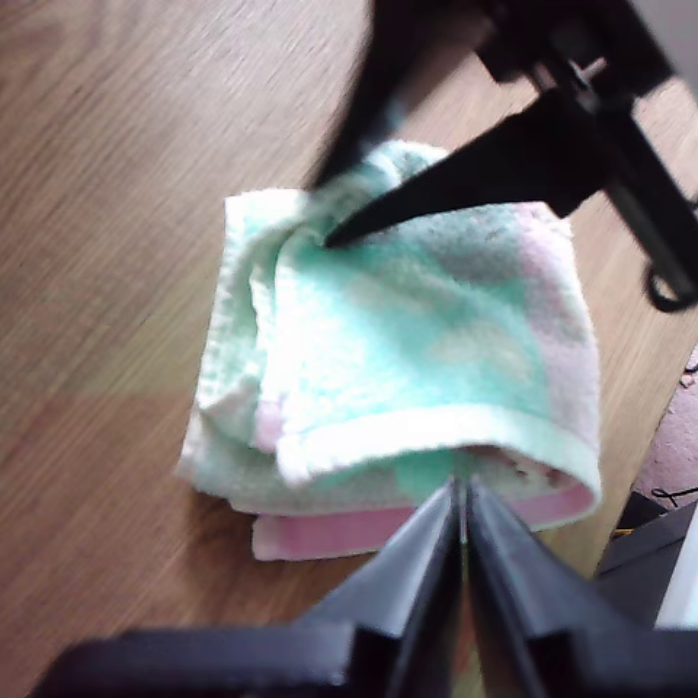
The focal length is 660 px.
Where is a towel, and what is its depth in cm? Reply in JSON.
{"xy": [403, 359], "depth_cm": 18.4}
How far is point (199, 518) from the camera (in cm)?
20.4
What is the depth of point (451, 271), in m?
0.213
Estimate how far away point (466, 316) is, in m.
0.201
